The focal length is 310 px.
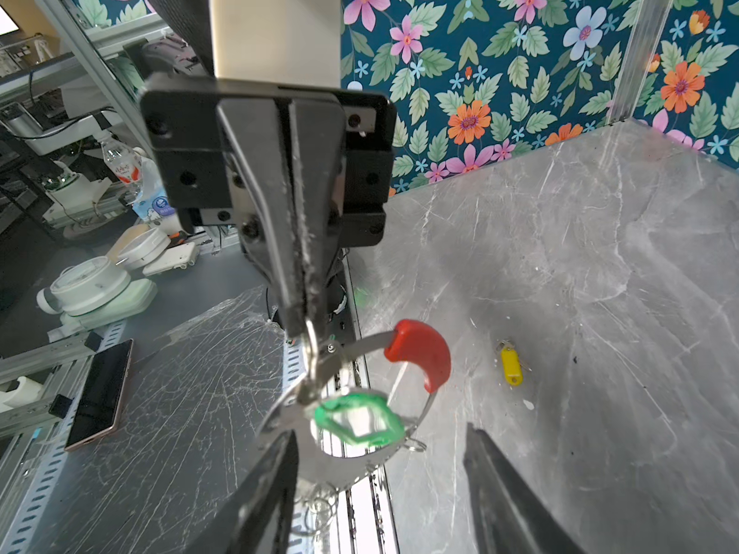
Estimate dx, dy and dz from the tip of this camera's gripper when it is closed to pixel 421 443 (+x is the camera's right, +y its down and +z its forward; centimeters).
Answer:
(6.1, 13.7, 27.8)

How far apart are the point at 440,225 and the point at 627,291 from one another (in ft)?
1.033

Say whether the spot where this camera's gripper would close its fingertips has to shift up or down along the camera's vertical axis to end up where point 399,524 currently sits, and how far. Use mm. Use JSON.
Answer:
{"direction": "down", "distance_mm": 201}

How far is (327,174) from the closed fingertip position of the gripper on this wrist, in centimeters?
8.1

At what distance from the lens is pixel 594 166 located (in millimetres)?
619

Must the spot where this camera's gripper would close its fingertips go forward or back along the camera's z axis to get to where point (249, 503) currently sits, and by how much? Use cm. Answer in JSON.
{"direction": "back", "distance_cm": 2.9}

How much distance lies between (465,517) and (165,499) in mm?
369

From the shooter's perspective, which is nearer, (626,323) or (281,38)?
(281,38)

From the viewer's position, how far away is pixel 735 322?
1.231ft

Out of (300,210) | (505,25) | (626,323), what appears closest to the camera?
(300,210)

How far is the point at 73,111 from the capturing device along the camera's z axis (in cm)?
62.6

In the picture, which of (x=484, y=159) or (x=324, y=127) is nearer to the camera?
(x=324, y=127)

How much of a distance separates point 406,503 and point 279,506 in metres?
0.331

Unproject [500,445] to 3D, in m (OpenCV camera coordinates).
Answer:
(0.153, 0.183, 0.362)

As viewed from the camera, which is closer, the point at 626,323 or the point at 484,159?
the point at 626,323

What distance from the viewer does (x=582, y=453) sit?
33.7 cm

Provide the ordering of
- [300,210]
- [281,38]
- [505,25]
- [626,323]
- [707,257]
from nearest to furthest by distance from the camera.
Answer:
1. [300,210]
2. [281,38]
3. [626,323]
4. [707,257]
5. [505,25]

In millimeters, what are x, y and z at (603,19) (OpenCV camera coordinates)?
(486, -503, 612)

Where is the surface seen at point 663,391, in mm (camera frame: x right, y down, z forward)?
(342, 125, 352)

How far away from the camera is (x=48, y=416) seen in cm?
52.9

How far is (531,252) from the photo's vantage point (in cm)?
52.3

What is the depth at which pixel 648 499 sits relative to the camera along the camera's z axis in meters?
0.302

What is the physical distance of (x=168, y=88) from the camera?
10.8 centimetres

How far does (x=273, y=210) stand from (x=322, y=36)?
8.5 centimetres

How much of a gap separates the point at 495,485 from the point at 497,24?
2.505 ft

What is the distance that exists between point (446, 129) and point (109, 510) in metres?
0.848

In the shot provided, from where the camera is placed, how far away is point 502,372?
0.412m
